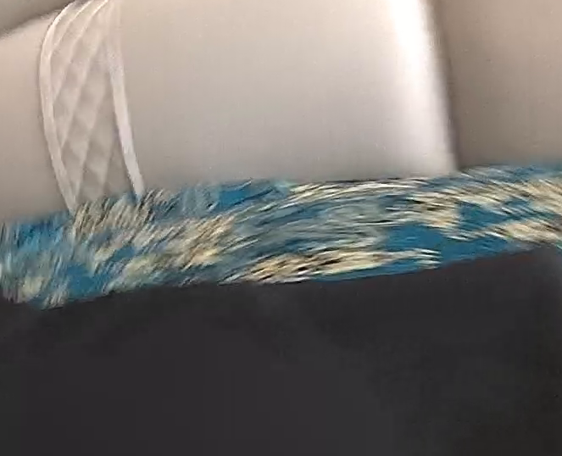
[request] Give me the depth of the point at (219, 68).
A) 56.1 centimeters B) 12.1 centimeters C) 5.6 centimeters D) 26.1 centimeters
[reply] A
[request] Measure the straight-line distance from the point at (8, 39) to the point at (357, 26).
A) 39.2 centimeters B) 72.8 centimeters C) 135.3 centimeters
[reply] A
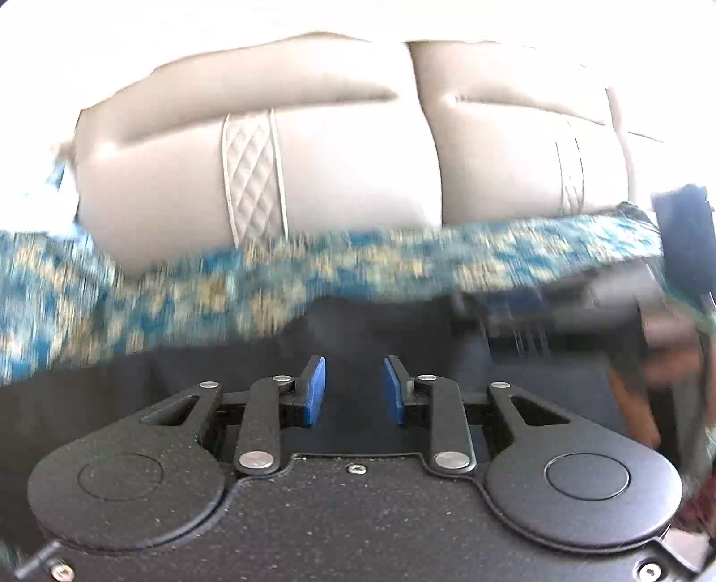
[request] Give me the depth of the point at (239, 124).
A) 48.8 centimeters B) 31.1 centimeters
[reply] A
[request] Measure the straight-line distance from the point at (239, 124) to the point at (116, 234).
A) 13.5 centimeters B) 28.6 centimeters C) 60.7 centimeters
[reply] B
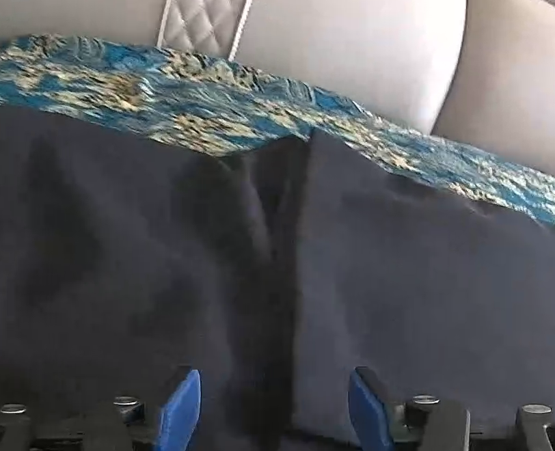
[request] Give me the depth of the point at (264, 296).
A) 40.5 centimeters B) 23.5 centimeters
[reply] B
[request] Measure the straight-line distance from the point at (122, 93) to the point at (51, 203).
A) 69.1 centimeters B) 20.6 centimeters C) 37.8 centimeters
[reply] B
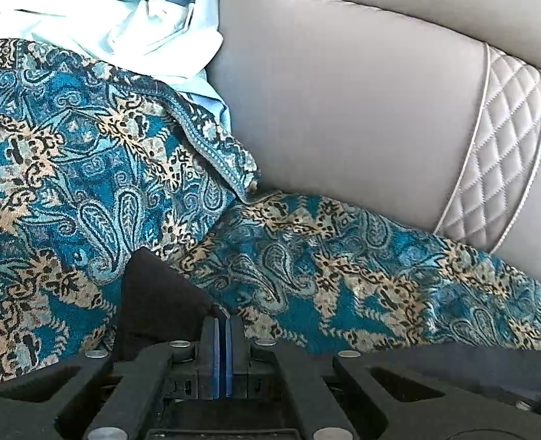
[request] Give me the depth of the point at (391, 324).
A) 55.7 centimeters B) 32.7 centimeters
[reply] B
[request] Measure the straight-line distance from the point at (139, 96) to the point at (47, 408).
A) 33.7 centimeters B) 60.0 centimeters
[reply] A
